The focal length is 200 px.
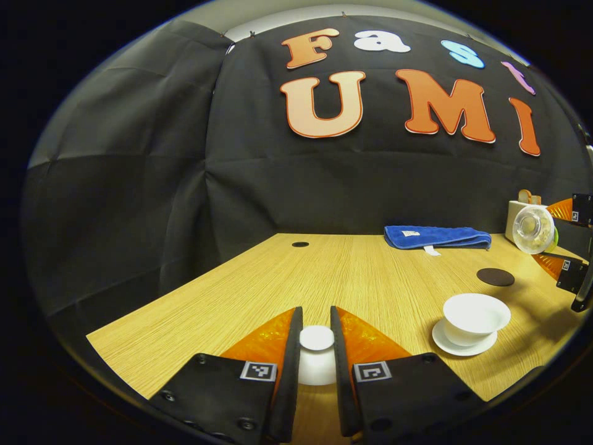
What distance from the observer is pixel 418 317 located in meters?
0.212

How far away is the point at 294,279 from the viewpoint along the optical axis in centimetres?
38.5

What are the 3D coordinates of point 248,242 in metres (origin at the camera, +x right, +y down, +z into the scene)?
(-0.197, 0.092, 0.788)

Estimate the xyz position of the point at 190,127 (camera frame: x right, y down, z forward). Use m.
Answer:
(-0.401, -0.398, 0.576)

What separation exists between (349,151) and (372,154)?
0.265 ft

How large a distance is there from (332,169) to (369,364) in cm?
66.0

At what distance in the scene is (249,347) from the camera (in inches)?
3.38

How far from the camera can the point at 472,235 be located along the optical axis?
429mm

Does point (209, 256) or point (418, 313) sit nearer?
point (418, 313)

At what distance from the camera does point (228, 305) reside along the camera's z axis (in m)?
0.278

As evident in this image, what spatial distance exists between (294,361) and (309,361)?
0.041ft

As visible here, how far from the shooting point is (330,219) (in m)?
0.717

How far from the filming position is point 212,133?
0.676 meters

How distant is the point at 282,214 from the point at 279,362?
0.690m

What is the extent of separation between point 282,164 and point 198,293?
550mm

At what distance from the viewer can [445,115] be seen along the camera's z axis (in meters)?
0.429

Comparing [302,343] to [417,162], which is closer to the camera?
[302,343]

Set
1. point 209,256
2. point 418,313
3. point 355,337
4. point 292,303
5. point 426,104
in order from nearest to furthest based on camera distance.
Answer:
point 355,337 < point 418,313 < point 292,303 < point 426,104 < point 209,256

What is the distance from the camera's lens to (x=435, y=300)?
9.71 inches

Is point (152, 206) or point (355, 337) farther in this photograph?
point (152, 206)

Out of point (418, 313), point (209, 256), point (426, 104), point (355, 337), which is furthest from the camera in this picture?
point (209, 256)

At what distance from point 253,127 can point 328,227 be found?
1.715 feet

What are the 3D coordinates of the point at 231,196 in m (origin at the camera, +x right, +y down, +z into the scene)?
(-0.256, -0.113, 0.738)
